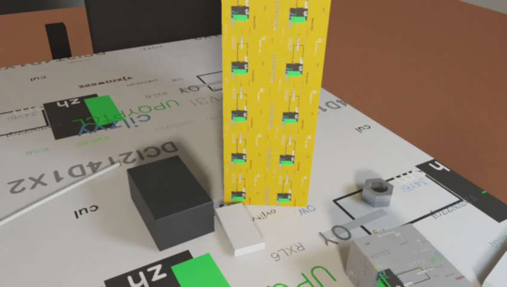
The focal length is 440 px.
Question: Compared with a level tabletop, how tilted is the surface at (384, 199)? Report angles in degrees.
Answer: 90

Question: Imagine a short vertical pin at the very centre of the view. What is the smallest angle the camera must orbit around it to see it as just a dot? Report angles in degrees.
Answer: 58

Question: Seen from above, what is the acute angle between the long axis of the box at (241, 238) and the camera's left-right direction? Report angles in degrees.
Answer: 69

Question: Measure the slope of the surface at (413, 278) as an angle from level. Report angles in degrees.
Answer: 0

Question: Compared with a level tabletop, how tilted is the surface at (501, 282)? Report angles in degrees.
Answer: 0

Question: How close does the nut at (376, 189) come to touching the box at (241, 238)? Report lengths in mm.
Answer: 136

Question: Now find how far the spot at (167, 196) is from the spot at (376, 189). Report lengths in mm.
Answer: 244

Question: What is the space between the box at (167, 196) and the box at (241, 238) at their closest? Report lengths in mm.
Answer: 8

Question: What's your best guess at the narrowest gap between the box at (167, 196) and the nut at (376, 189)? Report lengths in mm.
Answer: 175

